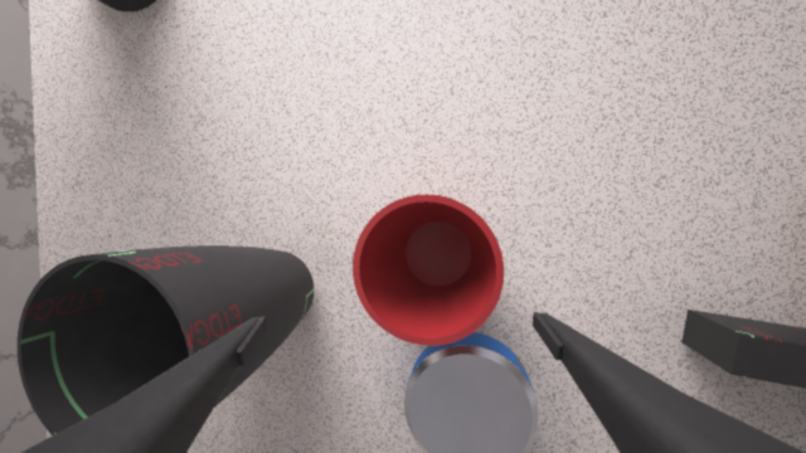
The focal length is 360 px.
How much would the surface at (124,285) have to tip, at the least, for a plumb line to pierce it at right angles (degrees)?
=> about 86 degrees
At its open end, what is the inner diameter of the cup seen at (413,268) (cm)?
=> about 7.1 cm
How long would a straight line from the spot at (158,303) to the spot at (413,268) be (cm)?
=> about 16.4 cm
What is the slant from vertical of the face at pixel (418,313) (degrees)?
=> about 9 degrees
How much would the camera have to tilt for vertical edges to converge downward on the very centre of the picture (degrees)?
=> about 11 degrees
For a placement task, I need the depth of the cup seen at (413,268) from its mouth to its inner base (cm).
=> about 7.1 cm
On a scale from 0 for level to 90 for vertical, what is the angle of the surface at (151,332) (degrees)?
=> about 85 degrees
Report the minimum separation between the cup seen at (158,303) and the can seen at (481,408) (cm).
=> about 8.4 cm
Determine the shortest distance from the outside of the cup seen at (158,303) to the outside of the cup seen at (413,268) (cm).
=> about 4.9 cm
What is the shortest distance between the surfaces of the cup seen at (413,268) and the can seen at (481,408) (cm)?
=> about 2.4 cm
